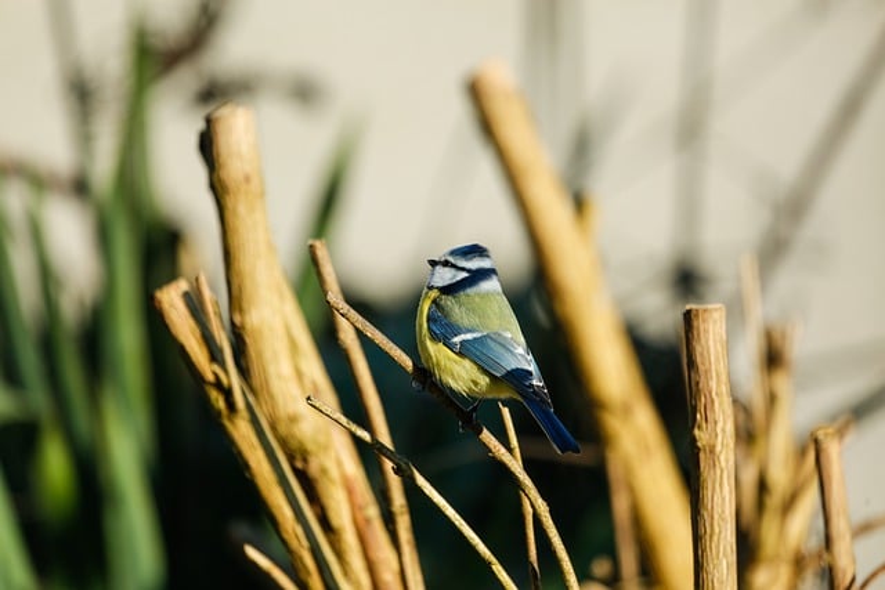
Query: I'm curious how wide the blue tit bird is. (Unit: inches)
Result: 1.7 in.
